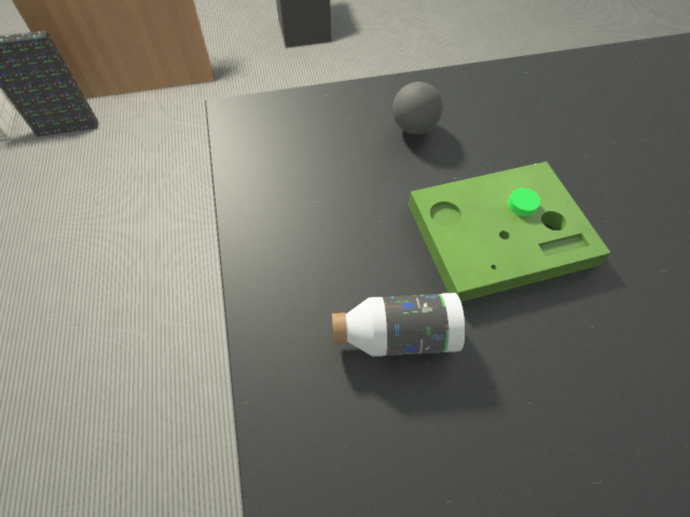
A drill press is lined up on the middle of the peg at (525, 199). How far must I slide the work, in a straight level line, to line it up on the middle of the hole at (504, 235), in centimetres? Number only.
5.2
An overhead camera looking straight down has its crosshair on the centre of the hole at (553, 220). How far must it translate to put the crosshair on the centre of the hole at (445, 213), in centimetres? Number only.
12.3
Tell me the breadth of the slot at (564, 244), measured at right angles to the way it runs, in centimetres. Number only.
1.8
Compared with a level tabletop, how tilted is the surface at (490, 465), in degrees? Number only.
0
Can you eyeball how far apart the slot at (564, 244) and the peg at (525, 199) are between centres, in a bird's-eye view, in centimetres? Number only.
6.6
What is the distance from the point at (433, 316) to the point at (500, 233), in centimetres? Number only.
15.7
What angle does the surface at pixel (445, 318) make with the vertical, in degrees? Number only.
74
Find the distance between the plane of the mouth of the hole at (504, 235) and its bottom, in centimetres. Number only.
0.7
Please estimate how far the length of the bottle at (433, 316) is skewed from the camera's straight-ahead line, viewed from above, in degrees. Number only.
86
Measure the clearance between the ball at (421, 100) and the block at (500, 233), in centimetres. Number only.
9.5
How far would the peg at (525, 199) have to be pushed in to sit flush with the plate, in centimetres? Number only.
1.1
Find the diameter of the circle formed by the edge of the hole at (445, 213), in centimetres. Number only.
3.7
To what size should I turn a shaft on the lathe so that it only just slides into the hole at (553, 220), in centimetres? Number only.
2.8
